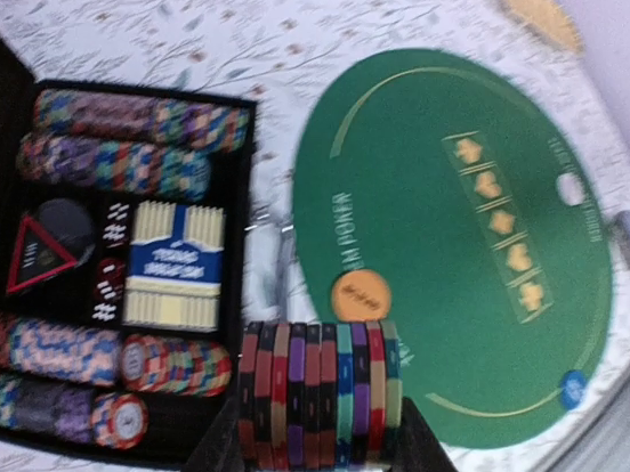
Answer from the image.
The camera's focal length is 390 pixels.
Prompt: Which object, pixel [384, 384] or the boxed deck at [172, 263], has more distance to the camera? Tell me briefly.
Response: The boxed deck at [172, 263], it's more distant.

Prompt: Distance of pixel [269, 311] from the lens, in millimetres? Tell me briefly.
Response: Maybe 306 millimetres.

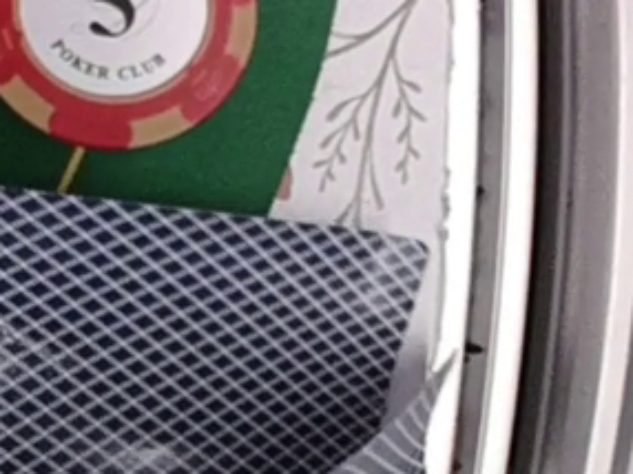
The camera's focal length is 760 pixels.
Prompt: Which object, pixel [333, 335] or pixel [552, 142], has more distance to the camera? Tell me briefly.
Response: Pixel [552, 142], it's more distant.

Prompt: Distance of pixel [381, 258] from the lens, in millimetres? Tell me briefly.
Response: Maybe 141 millimetres.

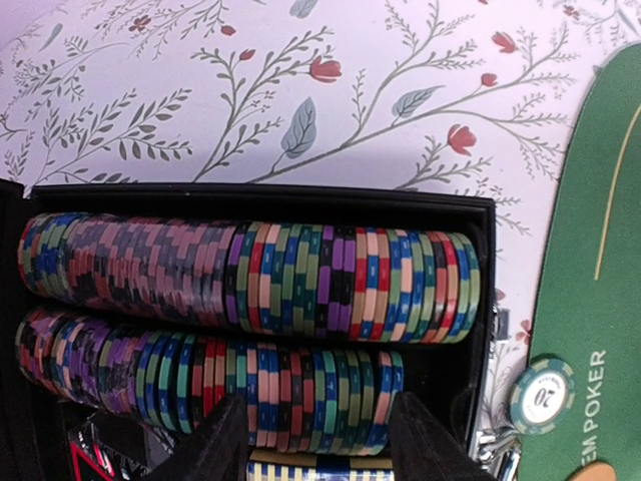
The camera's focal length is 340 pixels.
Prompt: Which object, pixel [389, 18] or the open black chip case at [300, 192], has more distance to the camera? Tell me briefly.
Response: Pixel [389, 18], it's more distant.

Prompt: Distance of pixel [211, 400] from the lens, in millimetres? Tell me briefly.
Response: Maybe 97 millimetres.

